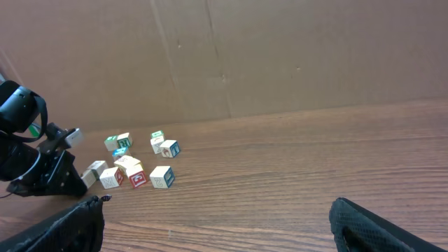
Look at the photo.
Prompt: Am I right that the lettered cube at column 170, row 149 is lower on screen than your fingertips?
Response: No.

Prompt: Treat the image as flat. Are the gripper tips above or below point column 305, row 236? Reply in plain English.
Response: In the image, the gripper tips are above point column 305, row 236.

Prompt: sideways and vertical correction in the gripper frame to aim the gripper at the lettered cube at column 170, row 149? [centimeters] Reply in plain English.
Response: Move 11.8 centimetres left and 18.9 centimetres down.

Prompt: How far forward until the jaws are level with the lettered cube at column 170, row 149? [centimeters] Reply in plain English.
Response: 36.7 centimetres in the pointing direction.

